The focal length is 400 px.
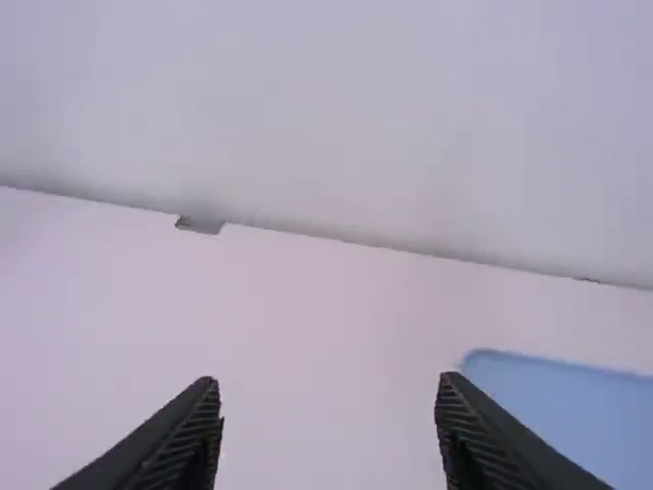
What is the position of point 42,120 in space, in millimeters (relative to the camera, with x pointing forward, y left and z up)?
(552, 398, 180)

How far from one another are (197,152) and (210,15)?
17.4cm

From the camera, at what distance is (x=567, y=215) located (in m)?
0.522

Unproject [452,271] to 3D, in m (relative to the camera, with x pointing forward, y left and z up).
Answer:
(0.554, -0.173, -0.029)

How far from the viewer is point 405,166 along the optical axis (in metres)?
0.512

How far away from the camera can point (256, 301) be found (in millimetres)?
476

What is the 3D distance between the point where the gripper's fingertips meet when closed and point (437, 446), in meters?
0.322

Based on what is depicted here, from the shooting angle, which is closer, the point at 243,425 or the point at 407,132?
the point at 243,425

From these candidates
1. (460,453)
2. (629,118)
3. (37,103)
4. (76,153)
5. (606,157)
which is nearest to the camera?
(460,453)

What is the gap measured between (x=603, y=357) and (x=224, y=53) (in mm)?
563

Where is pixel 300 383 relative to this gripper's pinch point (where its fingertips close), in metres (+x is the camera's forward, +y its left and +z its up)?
(0.305, 0.028, -0.098)

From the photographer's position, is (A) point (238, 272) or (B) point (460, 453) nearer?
(B) point (460, 453)

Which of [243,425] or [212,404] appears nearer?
[212,404]

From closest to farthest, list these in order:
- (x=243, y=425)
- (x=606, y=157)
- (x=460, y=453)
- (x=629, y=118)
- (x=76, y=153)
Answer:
(x=460, y=453) → (x=243, y=425) → (x=629, y=118) → (x=606, y=157) → (x=76, y=153)

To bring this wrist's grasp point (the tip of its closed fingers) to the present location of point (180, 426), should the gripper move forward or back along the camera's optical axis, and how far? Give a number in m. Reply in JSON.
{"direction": "back", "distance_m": 0.024}

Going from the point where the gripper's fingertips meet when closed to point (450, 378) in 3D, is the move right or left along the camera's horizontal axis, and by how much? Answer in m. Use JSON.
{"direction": "right", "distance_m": 0.026}

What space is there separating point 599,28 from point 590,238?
26.6 cm

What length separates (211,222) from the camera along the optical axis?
1.915 ft

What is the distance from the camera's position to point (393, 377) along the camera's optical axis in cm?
41.6

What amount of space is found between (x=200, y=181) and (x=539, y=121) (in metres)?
0.444

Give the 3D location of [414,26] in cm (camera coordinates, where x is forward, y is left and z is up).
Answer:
(41.1, -9.0, 23.2)

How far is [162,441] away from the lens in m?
0.064

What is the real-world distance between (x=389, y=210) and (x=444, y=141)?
0.121 meters

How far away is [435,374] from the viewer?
0.423 m

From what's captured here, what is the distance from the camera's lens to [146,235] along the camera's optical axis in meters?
0.546

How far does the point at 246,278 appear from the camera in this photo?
1.655 ft

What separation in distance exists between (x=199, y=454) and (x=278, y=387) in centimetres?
32.9
